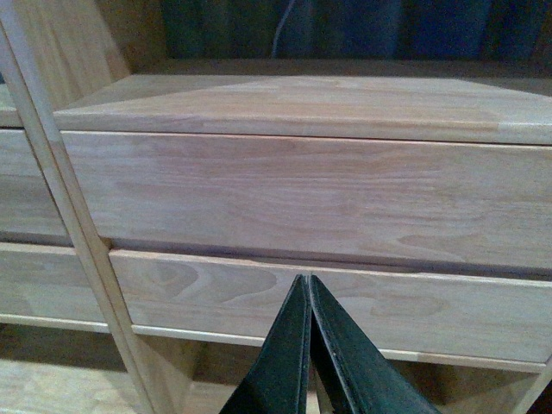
Prompt: Is point (277, 357) nearer than 3.8 cm to the camera or not? Reply YES or NO.
Response: NO

Prompt: I'd like the distance from the camera to point (507, 245). Tell me briefly.
Response: About 34.2 cm.

Prompt: How far off is point (285, 351) from point (278, 280)? Answer in a sentence.
Response: It's about 34.6 cm.

Prompt: Which object has the greater depth, point (298, 81) or point (285, 351)? Tell me briefly.
Response: Probably point (298, 81).

Prompt: Please tell me the depth of point (33, 317) as seen from the camera. Tell me briefly.
Response: Looks like 51.3 cm.

Prompt: Quick one: depth of point (305, 148)? Tell me briefly.
Response: 30.9 cm or so.

Prompt: For the log: distance between point (298, 81) and point (33, 317)? Answer in a sentence.
Response: That's roughly 51.5 cm.

Prompt: What is the distance between the camera and point (278, 280)? Answer in a sentence.
Response: The camera is 41.0 cm from point (278, 280).

